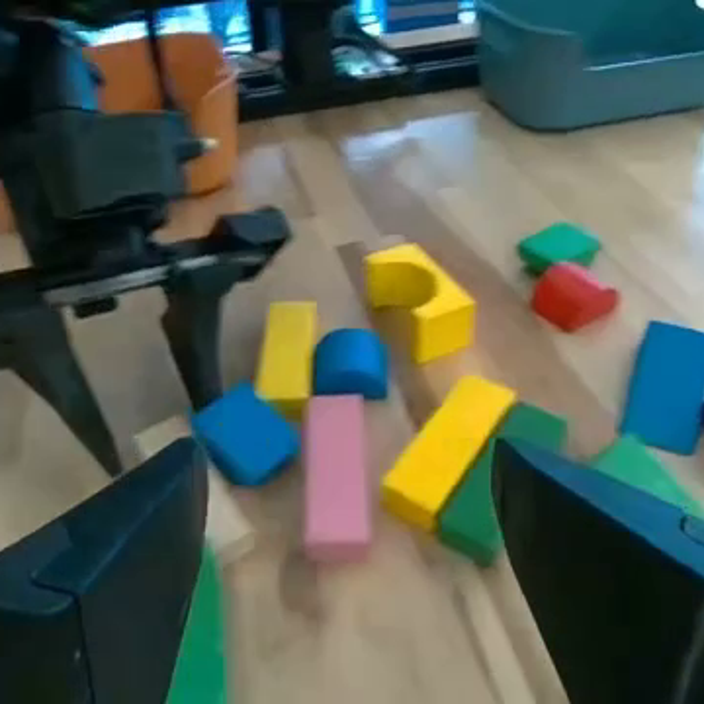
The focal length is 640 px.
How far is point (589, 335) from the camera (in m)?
0.327
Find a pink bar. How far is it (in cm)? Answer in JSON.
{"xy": [335, 495], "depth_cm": 25.0}
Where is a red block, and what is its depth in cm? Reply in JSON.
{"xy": [573, 300], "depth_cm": 32.5}
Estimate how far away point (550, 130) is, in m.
0.506
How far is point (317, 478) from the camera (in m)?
0.257
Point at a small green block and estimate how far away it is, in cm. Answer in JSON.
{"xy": [470, 534], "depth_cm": 23.4}
